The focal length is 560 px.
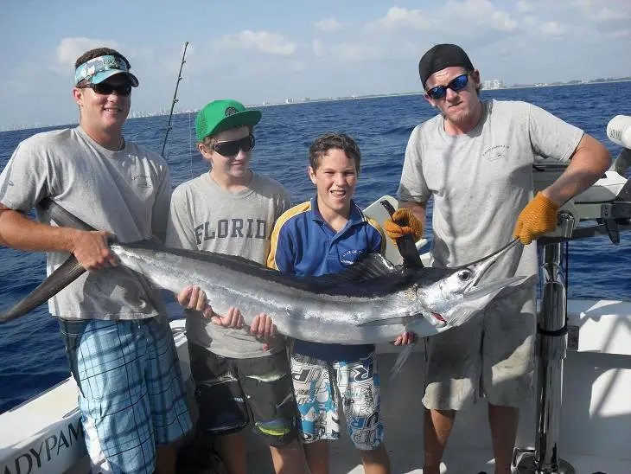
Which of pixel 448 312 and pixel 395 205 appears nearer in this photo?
pixel 448 312

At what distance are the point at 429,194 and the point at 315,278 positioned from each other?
0.79 meters

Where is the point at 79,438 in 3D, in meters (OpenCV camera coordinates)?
(-1.07, 0.91, 2.52)

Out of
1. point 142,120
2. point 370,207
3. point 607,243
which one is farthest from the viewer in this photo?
point 142,120

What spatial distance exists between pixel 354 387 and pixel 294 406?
1.05 ft

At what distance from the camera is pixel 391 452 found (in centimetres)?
330

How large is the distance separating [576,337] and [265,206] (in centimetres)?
176

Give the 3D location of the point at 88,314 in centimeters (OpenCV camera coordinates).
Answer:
(-95, 32, 234)

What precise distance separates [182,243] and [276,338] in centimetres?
62

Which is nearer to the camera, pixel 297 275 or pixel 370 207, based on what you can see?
pixel 297 275

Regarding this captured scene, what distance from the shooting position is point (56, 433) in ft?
7.91

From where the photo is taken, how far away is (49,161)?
227 centimetres

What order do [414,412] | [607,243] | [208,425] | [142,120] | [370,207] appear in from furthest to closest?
[142,120], [607,243], [370,207], [414,412], [208,425]

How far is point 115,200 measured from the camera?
2.43 m

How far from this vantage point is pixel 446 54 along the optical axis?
8.20 feet

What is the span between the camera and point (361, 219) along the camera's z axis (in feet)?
8.43

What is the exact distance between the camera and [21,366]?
5.55 meters

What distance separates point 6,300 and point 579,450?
23.0 feet

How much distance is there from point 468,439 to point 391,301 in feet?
4.57

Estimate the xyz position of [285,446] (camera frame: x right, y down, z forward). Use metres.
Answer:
(-0.14, 0.98, 2.62)

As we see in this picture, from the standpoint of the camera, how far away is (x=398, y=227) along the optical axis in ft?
8.26

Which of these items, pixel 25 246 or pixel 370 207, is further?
pixel 370 207

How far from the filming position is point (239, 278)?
246 cm
